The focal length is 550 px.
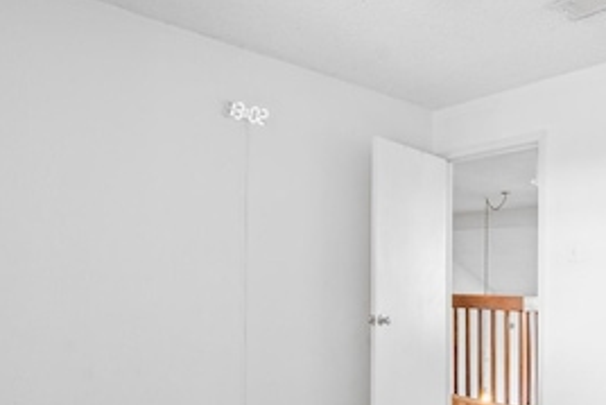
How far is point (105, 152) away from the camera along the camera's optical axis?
113 inches

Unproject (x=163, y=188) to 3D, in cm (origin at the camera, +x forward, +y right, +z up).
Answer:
(298, -64, 3)

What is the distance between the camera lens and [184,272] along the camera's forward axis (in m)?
2.98

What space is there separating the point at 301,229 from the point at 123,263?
3.27 feet

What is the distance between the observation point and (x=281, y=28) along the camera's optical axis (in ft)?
9.93

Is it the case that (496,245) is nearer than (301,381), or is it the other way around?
(301,381)

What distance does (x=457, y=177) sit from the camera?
568 cm

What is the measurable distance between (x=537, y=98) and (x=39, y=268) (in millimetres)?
2863

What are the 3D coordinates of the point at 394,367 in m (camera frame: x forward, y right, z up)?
(3.35, 0.60, -1.06)

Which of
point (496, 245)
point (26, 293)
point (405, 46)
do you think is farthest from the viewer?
point (496, 245)

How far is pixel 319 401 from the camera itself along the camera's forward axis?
3.29 meters

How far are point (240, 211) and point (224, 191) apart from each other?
0.13 meters

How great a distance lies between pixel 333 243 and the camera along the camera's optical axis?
137 inches

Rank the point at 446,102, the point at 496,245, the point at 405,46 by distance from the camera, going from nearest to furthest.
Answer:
the point at 405,46, the point at 446,102, the point at 496,245

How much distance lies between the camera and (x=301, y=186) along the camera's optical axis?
134 inches

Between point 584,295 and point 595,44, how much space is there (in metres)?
1.39

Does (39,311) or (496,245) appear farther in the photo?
(496,245)

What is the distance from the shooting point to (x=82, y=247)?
9.05ft

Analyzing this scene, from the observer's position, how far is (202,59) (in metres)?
3.19

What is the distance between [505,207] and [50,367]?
6257mm

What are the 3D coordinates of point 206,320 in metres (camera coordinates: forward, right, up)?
(3.00, -0.47, -0.64)

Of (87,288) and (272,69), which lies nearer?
(87,288)

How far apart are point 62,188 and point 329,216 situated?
141 centimetres
